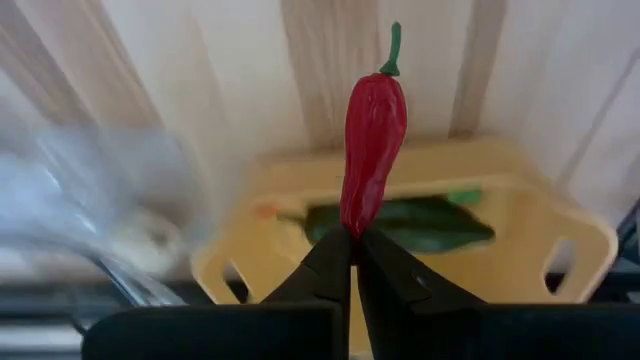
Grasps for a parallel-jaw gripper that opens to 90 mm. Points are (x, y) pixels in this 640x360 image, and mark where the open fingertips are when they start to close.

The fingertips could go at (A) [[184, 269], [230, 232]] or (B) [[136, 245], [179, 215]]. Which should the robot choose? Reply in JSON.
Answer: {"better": "B", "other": "misses"}

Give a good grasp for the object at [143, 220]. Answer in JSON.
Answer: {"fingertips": [[109, 235], [200, 226]]}

